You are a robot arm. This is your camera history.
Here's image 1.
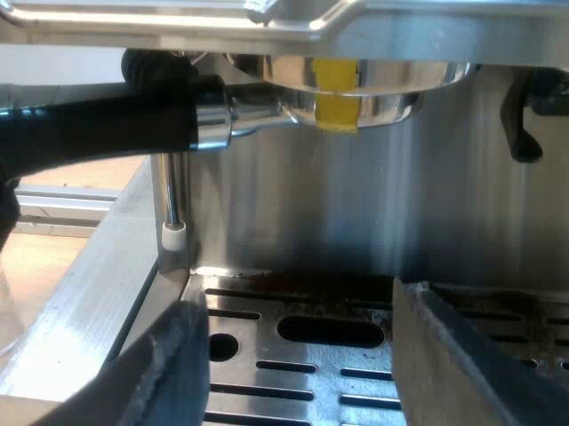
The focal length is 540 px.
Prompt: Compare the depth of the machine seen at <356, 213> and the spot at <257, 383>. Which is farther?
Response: That would be the machine seen at <356, 213>.

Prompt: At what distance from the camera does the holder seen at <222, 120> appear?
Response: 19.7 centimetres.

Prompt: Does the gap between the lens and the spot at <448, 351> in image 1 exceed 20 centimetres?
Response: no

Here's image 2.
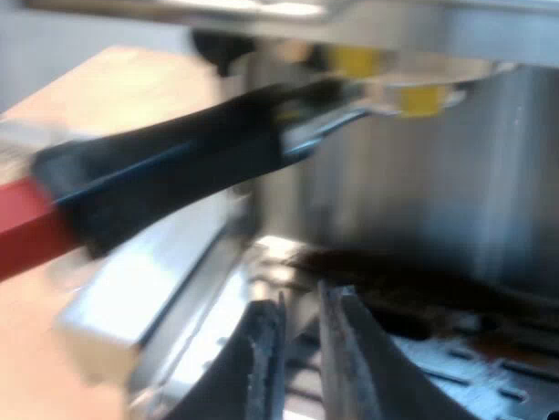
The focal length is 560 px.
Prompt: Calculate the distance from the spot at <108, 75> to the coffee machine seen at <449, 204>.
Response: Just about 52.7 centimetres.

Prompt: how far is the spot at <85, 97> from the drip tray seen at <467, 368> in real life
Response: Just about 53.1 centimetres.

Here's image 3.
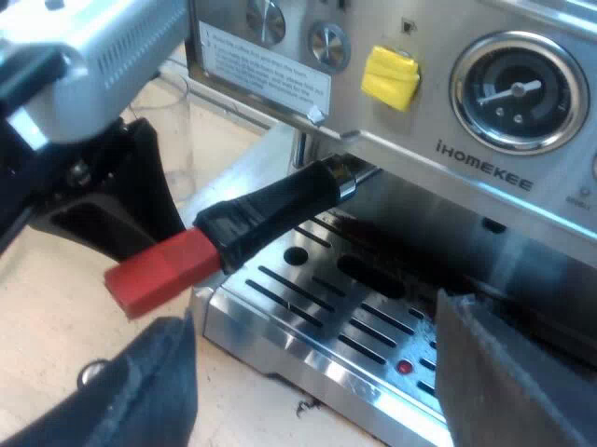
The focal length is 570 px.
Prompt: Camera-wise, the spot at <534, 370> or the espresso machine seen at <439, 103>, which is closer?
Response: The spot at <534, 370> is closer.

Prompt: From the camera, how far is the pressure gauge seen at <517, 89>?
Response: It's roughly 19.7 centimetres from the lens.

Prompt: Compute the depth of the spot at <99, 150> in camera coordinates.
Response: Depth: 24.5 centimetres.

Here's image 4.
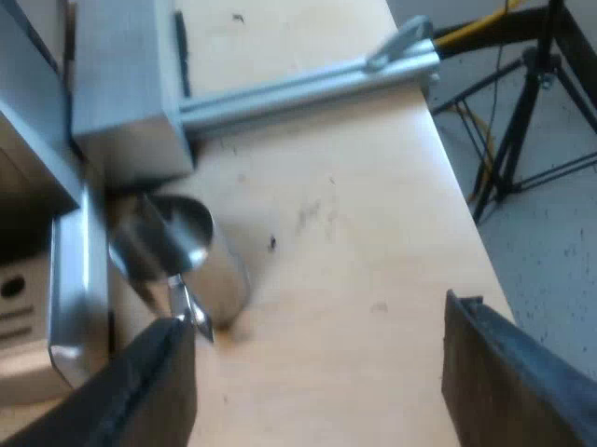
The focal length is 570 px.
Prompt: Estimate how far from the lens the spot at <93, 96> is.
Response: Estimated at 48.4 centimetres.

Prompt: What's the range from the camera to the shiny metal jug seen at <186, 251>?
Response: Looks like 42.4 centimetres.

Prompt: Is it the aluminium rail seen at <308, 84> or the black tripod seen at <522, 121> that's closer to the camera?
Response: It's the aluminium rail.

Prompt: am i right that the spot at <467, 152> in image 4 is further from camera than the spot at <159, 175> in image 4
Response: yes

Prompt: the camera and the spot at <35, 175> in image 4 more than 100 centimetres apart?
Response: no

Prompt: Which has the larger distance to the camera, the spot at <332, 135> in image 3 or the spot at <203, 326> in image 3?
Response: The spot at <203, 326> in image 3 sits farther back.

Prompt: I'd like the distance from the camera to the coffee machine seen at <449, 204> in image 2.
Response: That's 28.8 centimetres.

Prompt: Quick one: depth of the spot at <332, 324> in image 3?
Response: It's 39.7 centimetres away.

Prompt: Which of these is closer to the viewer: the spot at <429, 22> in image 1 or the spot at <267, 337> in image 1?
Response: The spot at <429, 22> in image 1, I think.

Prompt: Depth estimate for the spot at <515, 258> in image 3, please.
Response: I'd estimate 39.7 centimetres.

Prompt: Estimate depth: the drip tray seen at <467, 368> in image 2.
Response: The camera is 26.3 centimetres from the drip tray seen at <467, 368> in image 2.

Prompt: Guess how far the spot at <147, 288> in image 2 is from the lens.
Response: Maybe 32.0 centimetres.

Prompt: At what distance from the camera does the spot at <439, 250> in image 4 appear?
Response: That's 45.0 centimetres.

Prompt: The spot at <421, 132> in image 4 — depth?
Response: Estimated at 51.7 centimetres.

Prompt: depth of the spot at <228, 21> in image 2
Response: About 14.5 centimetres from the camera.

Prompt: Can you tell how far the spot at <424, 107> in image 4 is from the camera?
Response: Estimated at 53.3 centimetres.

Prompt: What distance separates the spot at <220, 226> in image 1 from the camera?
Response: It's 31.4 centimetres away.

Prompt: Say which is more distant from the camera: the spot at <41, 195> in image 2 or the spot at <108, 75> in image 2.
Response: I'd go with the spot at <108, 75> in image 2.

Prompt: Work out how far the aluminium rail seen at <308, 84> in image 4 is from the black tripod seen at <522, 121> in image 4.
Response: 69.7 centimetres

